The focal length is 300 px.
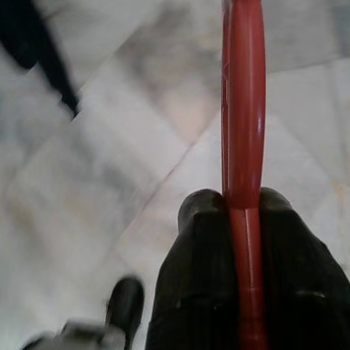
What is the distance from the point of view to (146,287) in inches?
24.85

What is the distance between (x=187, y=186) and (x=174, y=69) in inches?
12.79

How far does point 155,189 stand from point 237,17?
0.616 metres

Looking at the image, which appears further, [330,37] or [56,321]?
[330,37]

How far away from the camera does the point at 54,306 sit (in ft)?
2.039

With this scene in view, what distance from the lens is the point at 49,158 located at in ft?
2.286

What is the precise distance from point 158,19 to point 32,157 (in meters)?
0.507

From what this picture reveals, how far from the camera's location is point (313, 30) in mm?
811

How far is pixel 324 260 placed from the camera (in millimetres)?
61

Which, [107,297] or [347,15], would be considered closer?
[107,297]

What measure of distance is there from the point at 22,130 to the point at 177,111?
0.374 m

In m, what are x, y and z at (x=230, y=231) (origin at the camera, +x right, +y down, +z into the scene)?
(0.013, 0.013, 0.070)

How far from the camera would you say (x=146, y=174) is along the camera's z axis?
0.687 meters

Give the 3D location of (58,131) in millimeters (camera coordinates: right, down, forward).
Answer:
(-277, -104, 716)

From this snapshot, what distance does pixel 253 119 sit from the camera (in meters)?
0.069

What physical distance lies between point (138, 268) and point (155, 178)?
0.200 meters

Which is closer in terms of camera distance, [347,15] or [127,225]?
[127,225]

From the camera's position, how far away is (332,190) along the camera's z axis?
690 mm

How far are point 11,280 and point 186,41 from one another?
0.722 metres

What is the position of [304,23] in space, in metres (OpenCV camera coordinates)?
(0.371, -0.434, 0.815)

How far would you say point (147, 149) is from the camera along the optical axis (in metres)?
0.703
